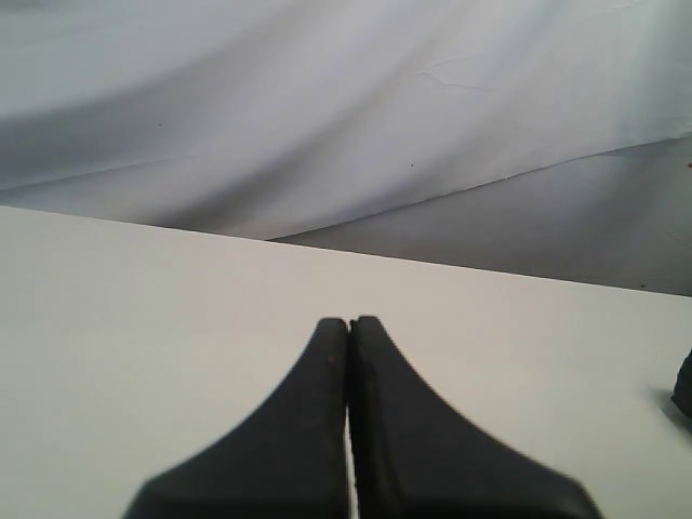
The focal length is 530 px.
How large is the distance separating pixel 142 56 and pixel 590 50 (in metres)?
0.717

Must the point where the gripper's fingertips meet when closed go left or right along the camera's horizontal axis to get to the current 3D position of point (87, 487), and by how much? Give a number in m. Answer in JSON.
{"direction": "left", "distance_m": 0.163}

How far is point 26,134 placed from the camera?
880mm

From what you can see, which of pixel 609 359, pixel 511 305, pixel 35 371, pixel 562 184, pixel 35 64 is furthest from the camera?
pixel 562 184

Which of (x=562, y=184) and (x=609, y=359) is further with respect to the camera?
(x=562, y=184)

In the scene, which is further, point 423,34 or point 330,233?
point 330,233

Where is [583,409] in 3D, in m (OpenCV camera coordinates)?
(0.215, 0.156, 0.484)

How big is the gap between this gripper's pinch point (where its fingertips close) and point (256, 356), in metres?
0.378

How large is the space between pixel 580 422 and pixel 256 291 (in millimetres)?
339

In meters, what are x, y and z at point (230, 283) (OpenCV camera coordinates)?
(-0.126, 0.054, 0.593)

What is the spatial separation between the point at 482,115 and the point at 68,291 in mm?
681

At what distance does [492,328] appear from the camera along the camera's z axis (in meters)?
0.592

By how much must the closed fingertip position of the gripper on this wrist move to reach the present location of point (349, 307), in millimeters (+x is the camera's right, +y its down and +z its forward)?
(5, 48, 466)

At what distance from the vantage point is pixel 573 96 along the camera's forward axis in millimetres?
897

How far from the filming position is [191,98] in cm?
86.9

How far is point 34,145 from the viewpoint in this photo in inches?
34.90

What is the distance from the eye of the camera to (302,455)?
6.4cm

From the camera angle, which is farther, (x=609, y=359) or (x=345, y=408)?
(x=609, y=359)

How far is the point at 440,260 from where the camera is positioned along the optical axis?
102.3cm

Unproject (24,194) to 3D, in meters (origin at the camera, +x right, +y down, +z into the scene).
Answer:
(-0.546, -0.071, 0.918)

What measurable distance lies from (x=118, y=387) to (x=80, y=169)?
0.600 metres

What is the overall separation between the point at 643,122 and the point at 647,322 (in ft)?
1.367

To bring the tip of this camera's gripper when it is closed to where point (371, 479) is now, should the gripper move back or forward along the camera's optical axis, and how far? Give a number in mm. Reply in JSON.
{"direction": "back", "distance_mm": 50}

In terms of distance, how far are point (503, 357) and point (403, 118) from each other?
0.483 meters

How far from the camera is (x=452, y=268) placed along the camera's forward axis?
72.2cm

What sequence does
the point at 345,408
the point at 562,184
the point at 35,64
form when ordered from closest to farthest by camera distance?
the point at 345,408, the point at 35,64, the point at 562,184

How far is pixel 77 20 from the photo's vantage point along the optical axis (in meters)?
0.833
